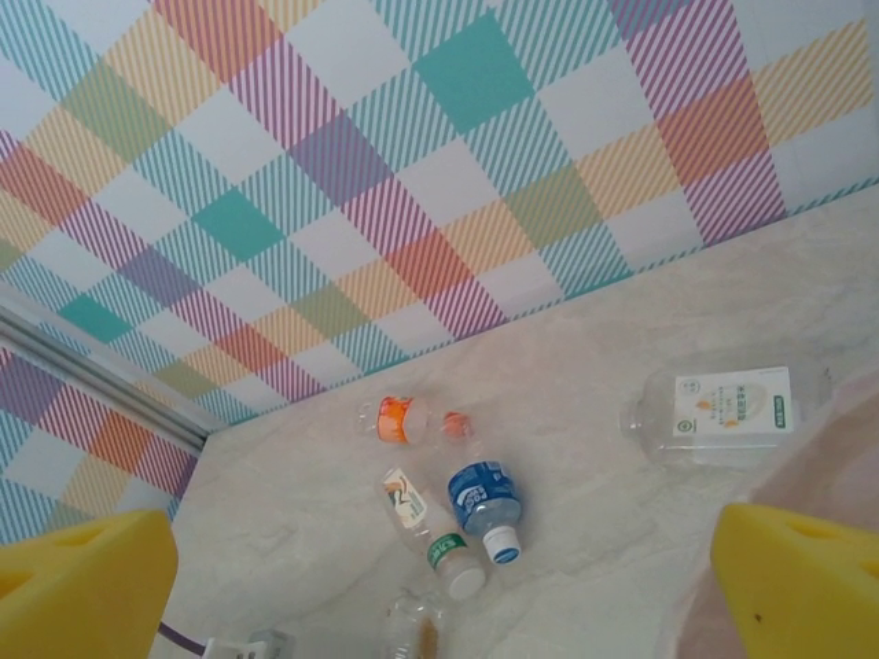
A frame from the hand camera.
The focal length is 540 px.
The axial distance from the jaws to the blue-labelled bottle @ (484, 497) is 32 cm.
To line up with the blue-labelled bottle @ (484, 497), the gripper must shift right.
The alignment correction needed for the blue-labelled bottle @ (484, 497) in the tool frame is 5 cm right and 29 cm down.
